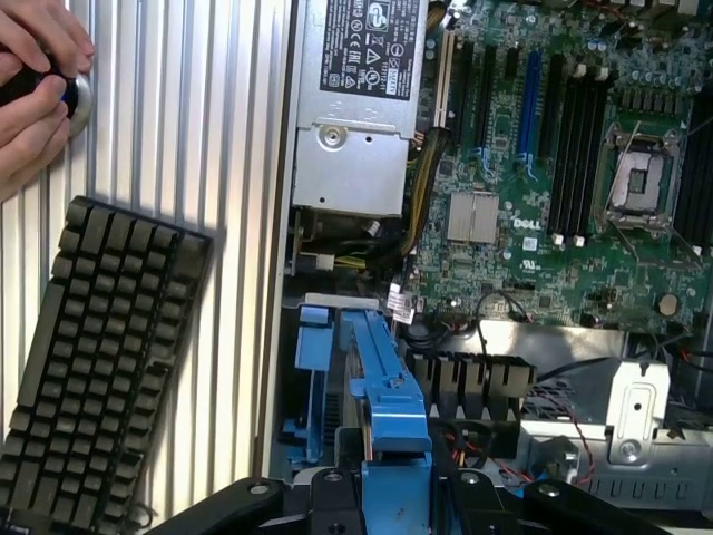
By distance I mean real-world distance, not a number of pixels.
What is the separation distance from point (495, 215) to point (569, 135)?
100mm

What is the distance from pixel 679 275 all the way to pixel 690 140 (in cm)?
12.6

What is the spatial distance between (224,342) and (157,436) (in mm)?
115

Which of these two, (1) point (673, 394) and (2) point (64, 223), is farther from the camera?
(1) point (673, 394)

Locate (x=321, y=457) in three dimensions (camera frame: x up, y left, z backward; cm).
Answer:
(-12.6, 2.4, -29.7)

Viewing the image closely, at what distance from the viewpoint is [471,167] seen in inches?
15.45

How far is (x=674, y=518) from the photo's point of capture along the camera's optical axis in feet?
1.134

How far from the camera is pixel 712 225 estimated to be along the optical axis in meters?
0.406

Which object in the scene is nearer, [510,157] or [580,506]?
[580,506]

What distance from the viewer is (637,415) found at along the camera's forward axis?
0.341 metres

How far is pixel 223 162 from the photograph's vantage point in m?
0.405

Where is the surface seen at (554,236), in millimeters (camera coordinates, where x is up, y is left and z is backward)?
(32, -178, -391)

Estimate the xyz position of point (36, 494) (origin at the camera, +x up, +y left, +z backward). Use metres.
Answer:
(-0.201, 0.290, -0.393)

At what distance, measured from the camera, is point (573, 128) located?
39.2 centimetres

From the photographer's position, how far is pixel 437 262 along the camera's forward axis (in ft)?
1.312

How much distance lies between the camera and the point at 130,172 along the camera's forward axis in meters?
0.399

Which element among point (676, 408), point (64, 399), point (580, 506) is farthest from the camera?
point (64, 399)

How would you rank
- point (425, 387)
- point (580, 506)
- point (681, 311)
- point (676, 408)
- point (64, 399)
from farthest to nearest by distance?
point (681, 311) > point (64, 399) > point (676, 408) > point (425, 387) > point (580, 506)

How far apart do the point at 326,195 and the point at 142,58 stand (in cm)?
27.2

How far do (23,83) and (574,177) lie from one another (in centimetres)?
46.6

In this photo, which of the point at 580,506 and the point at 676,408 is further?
the point at 676,408

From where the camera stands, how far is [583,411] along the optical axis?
1.196 ft

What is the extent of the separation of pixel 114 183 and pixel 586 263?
0.445m
